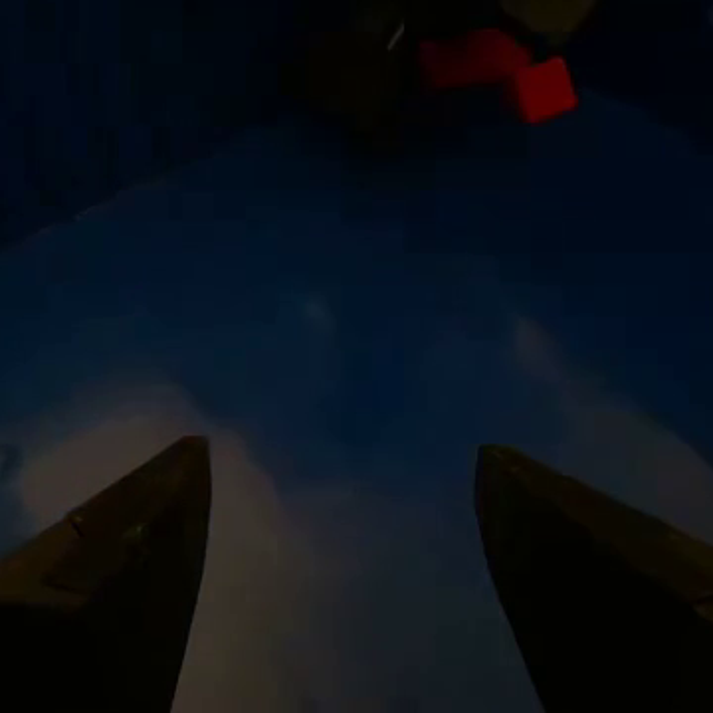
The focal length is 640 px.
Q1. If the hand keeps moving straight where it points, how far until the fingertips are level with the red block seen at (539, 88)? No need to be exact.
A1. ~29 centimetres

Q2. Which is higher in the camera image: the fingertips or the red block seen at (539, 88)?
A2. the red block seen at (539, 88)

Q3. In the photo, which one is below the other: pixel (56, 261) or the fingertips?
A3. the fingertips

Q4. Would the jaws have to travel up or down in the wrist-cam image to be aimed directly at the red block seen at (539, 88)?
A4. up

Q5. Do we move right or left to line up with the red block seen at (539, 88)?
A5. right

